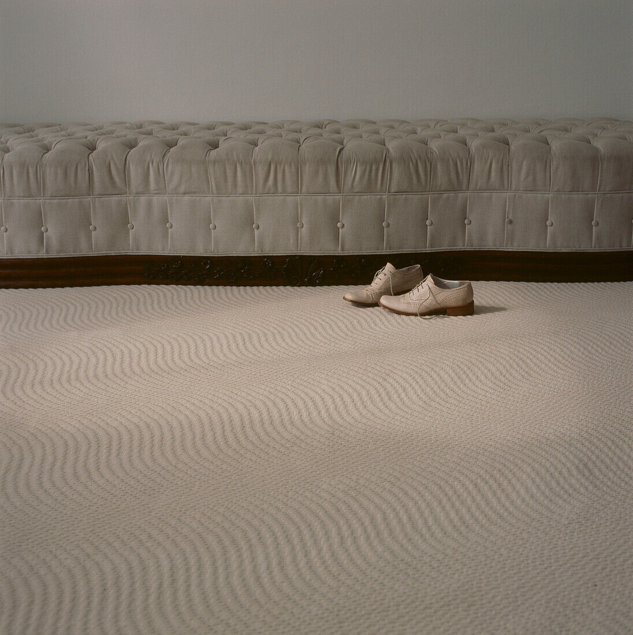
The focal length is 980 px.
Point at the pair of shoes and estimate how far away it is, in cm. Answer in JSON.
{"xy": [416, 292], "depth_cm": 271.6}
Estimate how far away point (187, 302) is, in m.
2.863
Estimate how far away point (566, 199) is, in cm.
292.8
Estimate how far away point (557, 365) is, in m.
2.368
